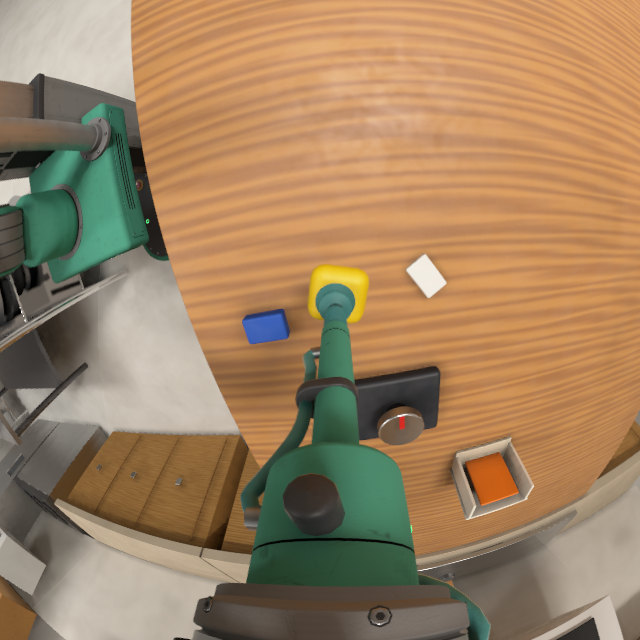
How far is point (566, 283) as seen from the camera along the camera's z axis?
13.81 inches

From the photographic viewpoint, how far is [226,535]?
1.080 metres

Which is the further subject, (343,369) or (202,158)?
(202,158)

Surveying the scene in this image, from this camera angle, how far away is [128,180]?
42.2cm

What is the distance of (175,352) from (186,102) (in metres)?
1.534

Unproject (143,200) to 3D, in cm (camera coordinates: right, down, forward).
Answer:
(-73.1, -49.5, 94.1)

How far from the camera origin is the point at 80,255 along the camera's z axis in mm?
439

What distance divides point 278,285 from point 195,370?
1.450 meters

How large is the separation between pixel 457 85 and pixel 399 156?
143 millimetres

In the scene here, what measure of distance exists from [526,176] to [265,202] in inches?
14.58

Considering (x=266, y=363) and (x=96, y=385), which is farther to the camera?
(x=96, y=385)

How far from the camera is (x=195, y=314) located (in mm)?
403

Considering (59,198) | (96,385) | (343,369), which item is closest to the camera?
(343,369)

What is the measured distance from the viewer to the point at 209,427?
1805mm

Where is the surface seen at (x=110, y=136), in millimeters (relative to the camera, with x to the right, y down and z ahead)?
(-401, -351, 354)

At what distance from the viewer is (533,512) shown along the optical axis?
711mm

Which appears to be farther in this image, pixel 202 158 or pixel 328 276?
pixel 202 158

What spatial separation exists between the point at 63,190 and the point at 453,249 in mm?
735

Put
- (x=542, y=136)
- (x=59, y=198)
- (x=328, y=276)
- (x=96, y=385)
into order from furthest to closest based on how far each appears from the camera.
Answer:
(x=96, y=385), (x=59, y=198), (x=542, y=136), (x=328, y=276)

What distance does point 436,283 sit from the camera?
360 mm

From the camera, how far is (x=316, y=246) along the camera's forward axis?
0.355m

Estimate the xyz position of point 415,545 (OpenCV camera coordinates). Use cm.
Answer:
(34.7, 81.8, 75.6)

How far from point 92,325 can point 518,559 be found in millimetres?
3042
